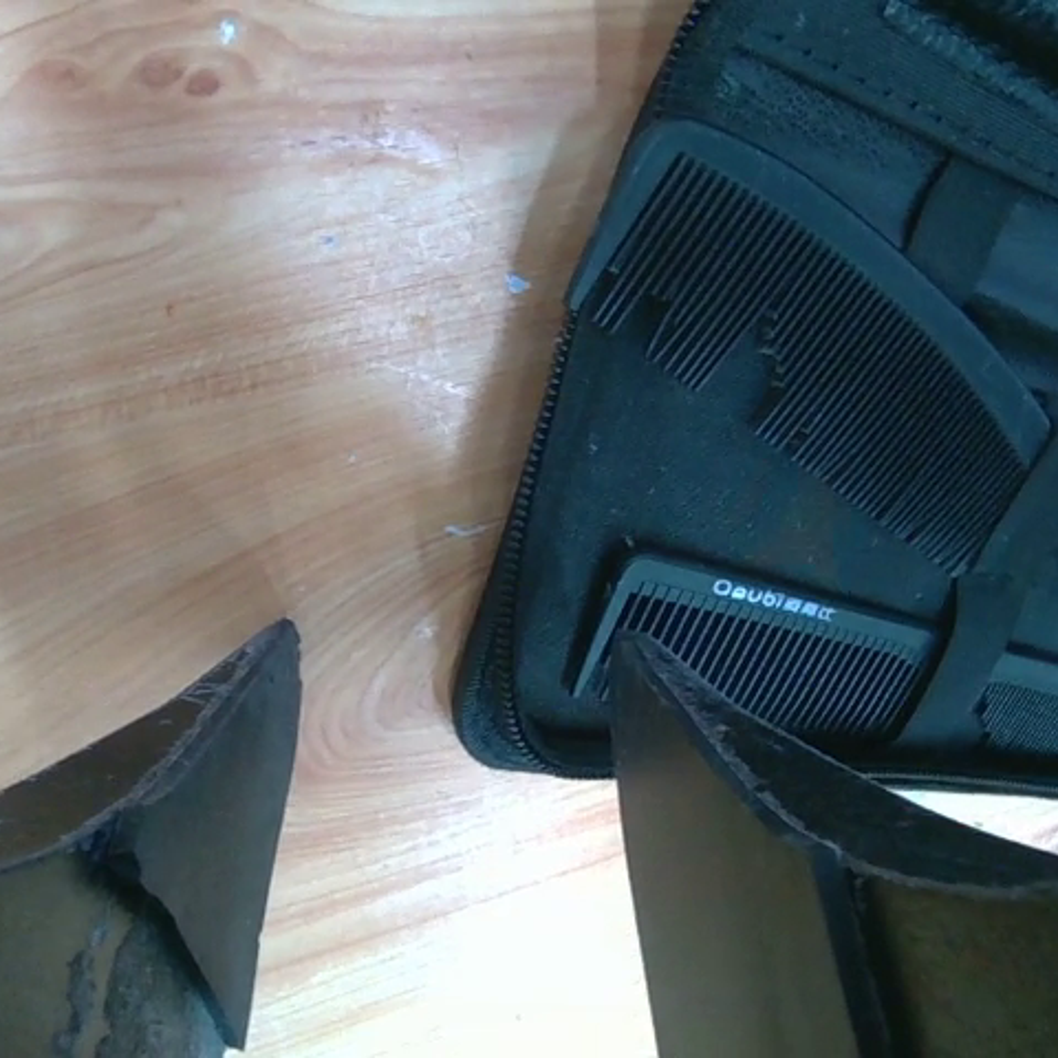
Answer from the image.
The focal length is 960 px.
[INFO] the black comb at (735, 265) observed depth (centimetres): 14.4
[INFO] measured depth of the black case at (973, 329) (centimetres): 16.5
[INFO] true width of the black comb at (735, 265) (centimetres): 3.5
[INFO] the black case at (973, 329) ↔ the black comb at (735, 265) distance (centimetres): 5.2
